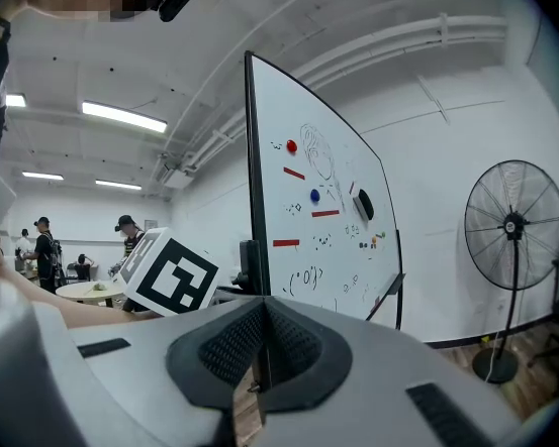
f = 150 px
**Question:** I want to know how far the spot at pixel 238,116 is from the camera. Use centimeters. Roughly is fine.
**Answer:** 170 centimeters.

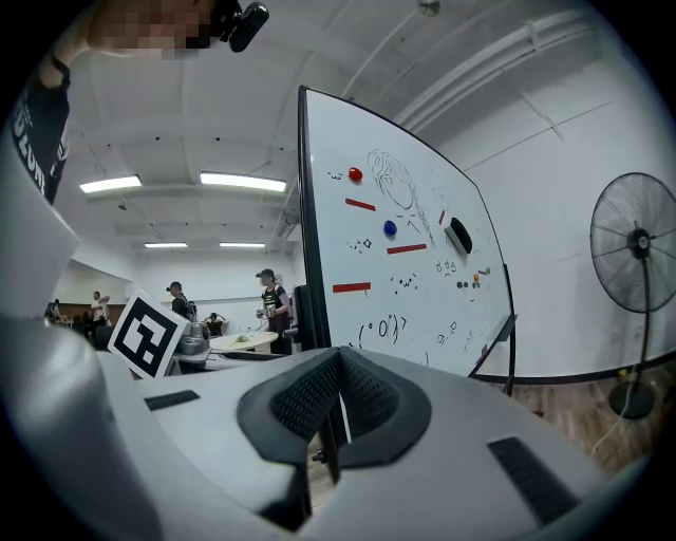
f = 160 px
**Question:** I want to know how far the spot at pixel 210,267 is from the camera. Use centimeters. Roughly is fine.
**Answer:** 451 centimeters.

